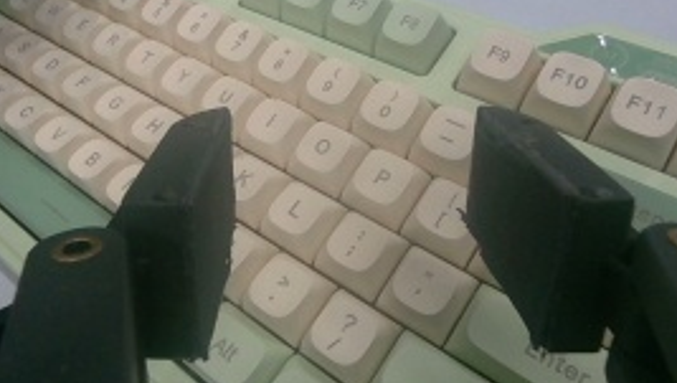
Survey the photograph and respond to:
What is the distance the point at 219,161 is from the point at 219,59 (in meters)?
0.092

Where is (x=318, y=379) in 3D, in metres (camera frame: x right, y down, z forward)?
(-0.005, 0.041, 0.124)

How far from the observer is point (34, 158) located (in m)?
0.173

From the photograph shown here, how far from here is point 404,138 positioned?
14.7 centimetres

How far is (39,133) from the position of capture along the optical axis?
0.173 meters

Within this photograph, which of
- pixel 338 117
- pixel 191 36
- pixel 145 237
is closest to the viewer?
pixel 145 237

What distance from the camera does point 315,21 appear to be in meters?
0.174

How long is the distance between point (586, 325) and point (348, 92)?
0.094 m

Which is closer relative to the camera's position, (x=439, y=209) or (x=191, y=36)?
(x=439, y=209)

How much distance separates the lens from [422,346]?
12.3 cm

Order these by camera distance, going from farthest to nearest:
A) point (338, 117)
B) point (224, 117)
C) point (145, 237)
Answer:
point (338, 117), point (224, 117), point (145, 237)

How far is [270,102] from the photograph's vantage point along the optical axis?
0.161m

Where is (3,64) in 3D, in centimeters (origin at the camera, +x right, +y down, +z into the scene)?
(-12.6, -4.8, 19.9)

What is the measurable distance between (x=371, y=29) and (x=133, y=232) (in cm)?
11.3

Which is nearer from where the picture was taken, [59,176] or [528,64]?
[528,64]

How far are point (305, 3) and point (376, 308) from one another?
0.099 metres

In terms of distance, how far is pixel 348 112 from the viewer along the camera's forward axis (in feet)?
0.510

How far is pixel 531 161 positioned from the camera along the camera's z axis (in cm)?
8.3

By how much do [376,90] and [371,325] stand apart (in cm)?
6.4

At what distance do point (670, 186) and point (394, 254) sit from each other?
66 millimetres

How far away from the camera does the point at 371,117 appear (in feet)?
0.492

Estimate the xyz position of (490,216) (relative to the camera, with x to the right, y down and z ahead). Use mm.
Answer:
(26, 4, 96)
